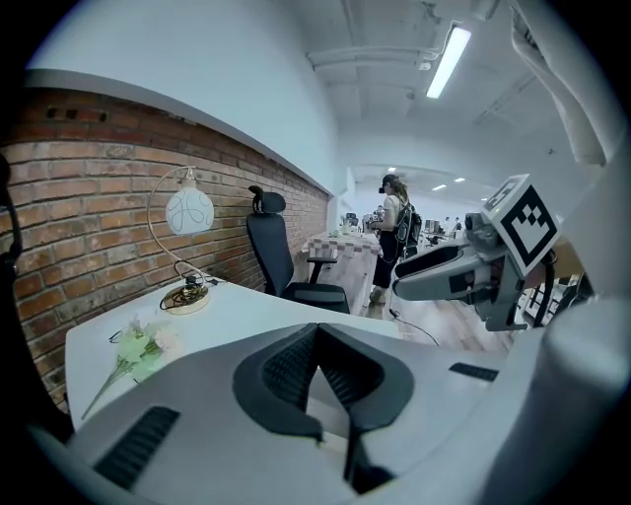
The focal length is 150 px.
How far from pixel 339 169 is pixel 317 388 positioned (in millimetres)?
3116

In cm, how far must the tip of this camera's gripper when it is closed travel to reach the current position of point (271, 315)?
32.7

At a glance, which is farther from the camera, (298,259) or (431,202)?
(431,202)

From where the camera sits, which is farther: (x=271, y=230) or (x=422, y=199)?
(x=422, y=199)

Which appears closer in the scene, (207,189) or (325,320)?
(325,320)

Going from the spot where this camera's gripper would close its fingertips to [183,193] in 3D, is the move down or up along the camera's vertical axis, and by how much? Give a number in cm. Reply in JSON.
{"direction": "up", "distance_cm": 20.1}

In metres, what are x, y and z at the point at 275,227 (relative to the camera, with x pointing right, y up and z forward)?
(-0.261, 0.170, 0.949)

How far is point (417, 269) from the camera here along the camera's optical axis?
0.196 m

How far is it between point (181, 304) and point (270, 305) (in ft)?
0.860

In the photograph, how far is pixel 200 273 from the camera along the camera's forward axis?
382mm

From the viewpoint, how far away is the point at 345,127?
2400 mm

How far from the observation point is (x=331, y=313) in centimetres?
41.7

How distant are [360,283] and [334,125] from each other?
2715mm

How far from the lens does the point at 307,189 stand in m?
1.771

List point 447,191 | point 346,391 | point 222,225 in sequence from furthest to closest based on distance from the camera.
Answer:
point 447,191 > point 222,225 > point 346,391

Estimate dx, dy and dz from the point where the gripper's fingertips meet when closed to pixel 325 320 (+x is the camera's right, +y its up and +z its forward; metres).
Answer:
(0.020, -0.129, 0.276)

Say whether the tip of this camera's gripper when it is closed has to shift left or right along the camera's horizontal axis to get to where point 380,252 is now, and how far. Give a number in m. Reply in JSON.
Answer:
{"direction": "right", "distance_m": 0.655}

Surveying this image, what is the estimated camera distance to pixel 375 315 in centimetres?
153.7

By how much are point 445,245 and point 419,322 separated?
68.40 inches

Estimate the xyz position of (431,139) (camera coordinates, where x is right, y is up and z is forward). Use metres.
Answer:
(2.214, 2.181, 2.012)

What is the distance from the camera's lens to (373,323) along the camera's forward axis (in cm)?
37.5

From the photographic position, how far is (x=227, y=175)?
2.243ft

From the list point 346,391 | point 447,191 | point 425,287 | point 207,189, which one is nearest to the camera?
point 346,391

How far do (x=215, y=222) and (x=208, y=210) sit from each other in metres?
0.411

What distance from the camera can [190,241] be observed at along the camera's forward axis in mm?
558

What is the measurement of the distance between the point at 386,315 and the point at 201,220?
1.824 m

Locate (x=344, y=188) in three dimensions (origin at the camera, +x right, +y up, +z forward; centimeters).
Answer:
(56.3, 125.4, 274.3)
